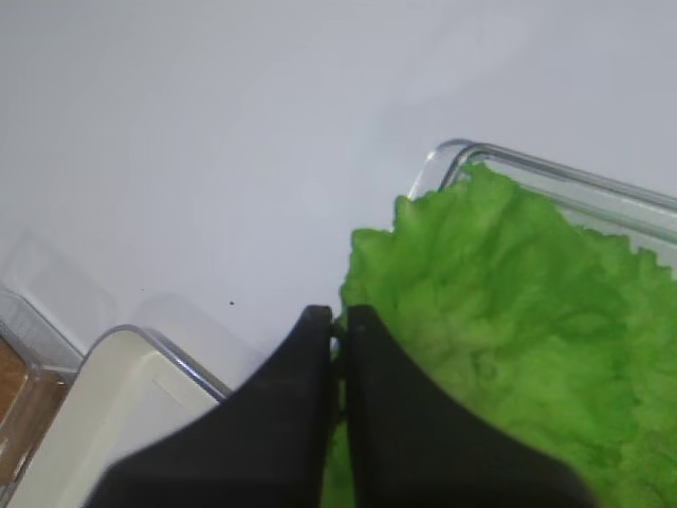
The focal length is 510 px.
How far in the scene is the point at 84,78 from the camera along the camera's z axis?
414mm

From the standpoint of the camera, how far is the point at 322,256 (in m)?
0.260

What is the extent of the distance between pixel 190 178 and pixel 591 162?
0.225 m

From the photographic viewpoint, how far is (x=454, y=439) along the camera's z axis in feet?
0.209

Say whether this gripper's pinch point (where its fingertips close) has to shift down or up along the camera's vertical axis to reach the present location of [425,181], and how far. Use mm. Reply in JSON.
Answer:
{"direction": "up", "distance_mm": 52}

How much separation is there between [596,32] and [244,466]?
0.236m

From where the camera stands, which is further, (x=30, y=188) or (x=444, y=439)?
(x=30, y=188)

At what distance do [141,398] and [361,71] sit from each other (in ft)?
0.711

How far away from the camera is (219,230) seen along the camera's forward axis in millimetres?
298

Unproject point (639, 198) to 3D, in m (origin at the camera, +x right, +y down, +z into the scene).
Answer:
(0.103, -0.014, 0.180)

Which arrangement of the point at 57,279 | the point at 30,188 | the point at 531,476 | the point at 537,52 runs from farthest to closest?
the point at 30,188
the point at 57,279
the point at 537,52
the point at 531,476

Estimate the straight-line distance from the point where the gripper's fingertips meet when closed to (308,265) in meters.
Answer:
0.141

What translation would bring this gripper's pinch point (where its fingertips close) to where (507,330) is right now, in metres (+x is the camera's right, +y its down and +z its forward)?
(0.047, 0.001, 0.023)

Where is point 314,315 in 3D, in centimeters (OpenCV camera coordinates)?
(-0.6, 1.7, 11.0)

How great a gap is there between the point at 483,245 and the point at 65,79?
41.0 cm

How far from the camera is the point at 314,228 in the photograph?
26.7 centimetres

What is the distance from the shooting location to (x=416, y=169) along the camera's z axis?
0.248 metres

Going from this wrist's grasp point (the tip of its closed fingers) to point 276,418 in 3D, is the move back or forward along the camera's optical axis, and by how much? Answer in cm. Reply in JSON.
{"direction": "back", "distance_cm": 5.2}

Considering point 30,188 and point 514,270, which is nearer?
point 514,270

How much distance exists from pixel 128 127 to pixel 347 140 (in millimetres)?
183

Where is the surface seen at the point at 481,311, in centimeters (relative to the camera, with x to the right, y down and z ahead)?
(3.9, 2.1, 14.5)

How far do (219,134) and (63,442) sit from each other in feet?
0.641

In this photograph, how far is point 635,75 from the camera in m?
0.212

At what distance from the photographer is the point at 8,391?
0.275 m

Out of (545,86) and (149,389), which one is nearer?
(545,86)

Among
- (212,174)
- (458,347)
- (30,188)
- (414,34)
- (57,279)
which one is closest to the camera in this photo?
(458,347)

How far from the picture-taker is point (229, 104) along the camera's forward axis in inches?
12.78
